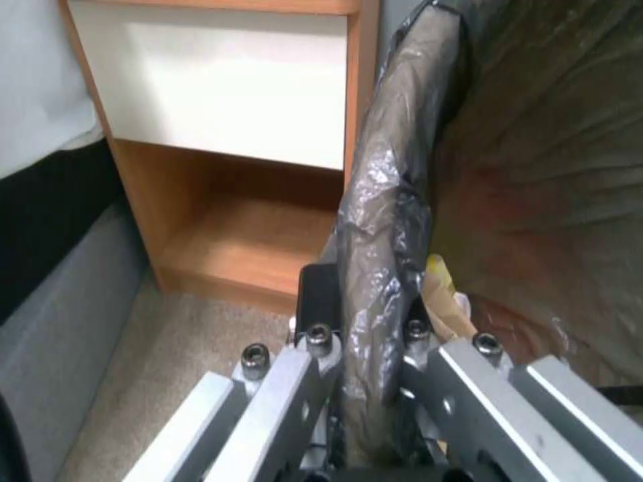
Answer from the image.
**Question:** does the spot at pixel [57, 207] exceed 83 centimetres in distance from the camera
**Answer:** no

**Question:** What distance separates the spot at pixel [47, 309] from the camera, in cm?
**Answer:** 44.9 centimetres

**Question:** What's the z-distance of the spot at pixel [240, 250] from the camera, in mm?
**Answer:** 650 millimetres

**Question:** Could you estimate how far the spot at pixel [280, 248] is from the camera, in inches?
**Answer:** 25.8 inches

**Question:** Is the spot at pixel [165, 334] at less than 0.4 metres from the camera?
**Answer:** no

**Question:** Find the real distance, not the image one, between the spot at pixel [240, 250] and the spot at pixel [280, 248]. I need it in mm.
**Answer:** 81 millimetres

